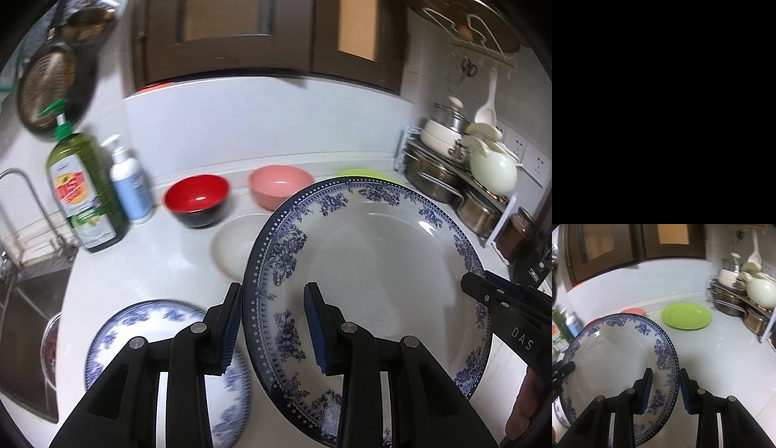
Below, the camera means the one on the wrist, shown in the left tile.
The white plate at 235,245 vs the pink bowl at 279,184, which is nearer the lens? The white plate is nearer.
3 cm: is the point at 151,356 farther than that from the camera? yep
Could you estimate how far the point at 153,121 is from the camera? It's 31 cm away.
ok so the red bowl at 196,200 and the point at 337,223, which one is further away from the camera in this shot The farther one is the red bowl at 196,200.
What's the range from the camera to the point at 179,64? About 29 cm from the camera.
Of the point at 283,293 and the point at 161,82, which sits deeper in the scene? The point at 161,82, it's more distant.
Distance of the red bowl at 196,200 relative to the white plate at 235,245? I'd say 15 cm.
